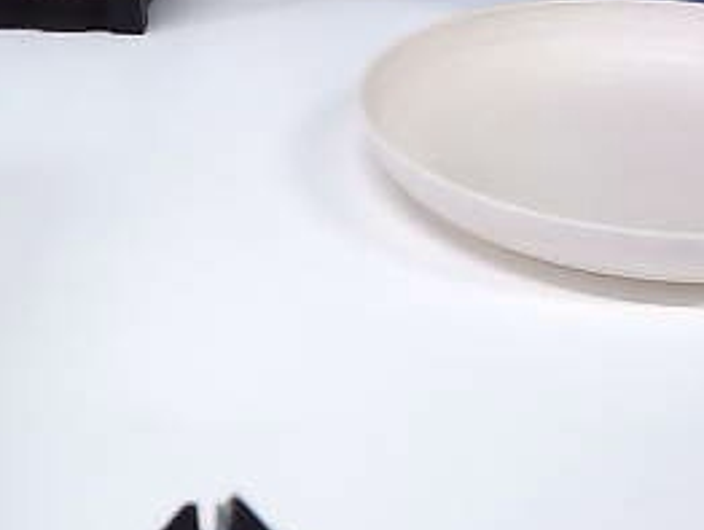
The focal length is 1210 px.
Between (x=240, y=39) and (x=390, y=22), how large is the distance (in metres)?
0.073

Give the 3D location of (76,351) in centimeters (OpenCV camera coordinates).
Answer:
(-8.0, 2.5, 34.5)

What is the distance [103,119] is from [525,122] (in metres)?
0.166

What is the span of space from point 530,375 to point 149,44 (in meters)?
0.291

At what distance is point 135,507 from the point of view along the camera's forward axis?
0.952 ft

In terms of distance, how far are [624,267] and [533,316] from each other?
1.15 inches

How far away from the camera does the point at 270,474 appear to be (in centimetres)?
30.2

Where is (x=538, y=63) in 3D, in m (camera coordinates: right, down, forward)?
(0.074, -0.081, 0.501)

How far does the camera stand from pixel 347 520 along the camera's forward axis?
288mm

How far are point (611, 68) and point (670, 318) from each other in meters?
0.165

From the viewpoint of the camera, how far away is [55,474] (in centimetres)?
29.9

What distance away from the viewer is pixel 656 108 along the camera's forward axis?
1.568 ft

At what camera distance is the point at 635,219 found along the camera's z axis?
0.410 meters

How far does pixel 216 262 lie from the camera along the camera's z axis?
0.391 m

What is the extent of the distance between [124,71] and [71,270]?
171mm

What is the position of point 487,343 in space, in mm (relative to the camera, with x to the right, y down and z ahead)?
(39, 23, 354)

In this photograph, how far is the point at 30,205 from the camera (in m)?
0.422

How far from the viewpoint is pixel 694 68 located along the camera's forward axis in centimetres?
49.8
